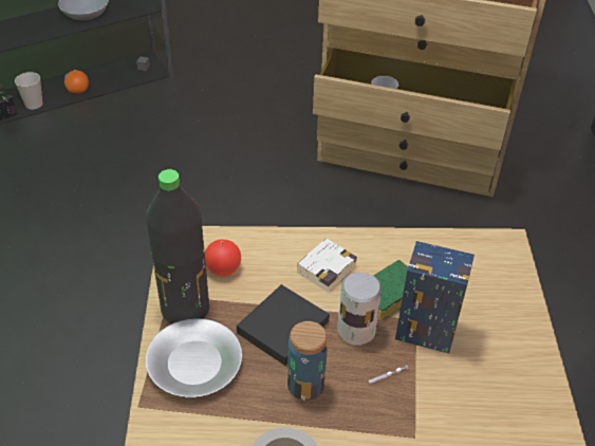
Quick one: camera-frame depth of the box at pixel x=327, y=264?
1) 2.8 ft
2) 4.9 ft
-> 2
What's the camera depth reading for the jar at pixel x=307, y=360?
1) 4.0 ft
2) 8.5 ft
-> 1
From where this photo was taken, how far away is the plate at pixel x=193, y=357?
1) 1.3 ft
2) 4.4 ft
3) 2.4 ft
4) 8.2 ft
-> 2
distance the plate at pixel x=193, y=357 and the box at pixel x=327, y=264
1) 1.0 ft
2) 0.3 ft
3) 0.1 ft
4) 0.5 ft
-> 1
